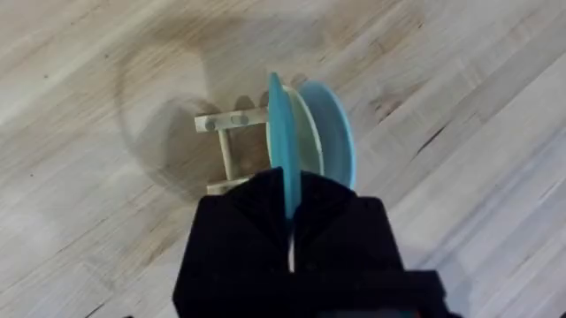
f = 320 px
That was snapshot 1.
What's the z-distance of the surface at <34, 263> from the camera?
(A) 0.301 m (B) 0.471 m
A
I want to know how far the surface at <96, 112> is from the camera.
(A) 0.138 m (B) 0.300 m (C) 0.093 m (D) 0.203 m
B
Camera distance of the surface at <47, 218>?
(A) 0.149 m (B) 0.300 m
B
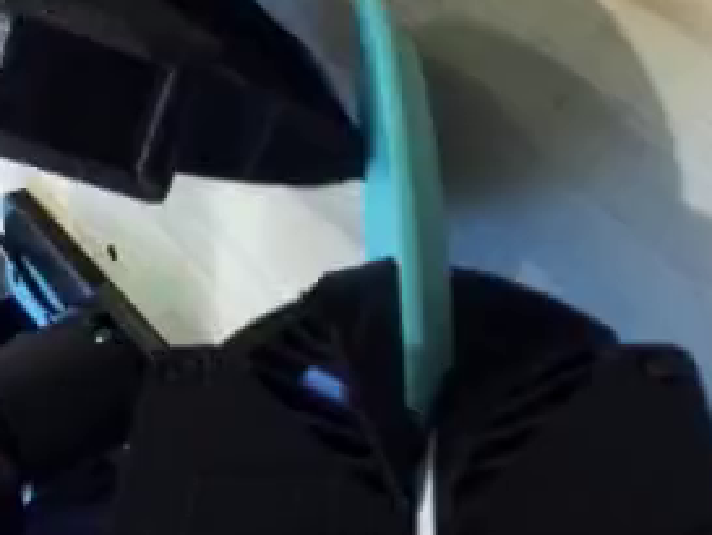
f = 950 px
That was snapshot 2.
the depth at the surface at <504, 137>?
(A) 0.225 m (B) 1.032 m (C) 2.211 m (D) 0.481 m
A
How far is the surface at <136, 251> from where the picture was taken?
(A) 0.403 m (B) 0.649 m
A
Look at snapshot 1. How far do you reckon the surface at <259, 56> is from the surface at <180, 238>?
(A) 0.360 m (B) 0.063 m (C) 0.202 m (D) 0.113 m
C
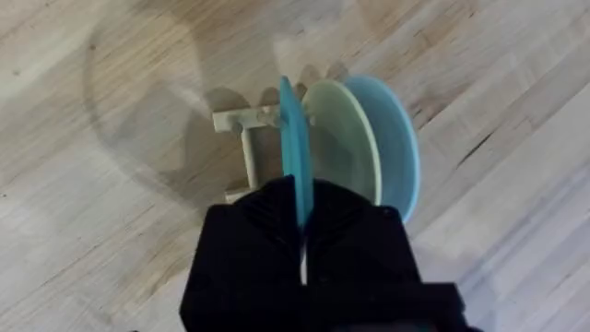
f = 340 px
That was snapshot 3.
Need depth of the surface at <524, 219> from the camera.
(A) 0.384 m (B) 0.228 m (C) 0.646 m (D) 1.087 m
A
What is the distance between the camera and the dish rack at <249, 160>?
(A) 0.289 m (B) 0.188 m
A
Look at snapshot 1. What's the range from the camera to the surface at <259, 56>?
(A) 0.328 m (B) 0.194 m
A
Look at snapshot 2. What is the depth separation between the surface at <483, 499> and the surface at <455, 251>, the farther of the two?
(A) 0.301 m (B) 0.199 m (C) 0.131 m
C
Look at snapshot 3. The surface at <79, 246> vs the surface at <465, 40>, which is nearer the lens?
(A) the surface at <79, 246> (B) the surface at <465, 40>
A
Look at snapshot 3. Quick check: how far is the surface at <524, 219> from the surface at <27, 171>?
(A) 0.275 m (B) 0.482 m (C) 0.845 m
B
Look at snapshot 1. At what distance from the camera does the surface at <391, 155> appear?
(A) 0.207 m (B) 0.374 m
B
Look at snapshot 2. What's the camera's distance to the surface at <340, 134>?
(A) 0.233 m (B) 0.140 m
A
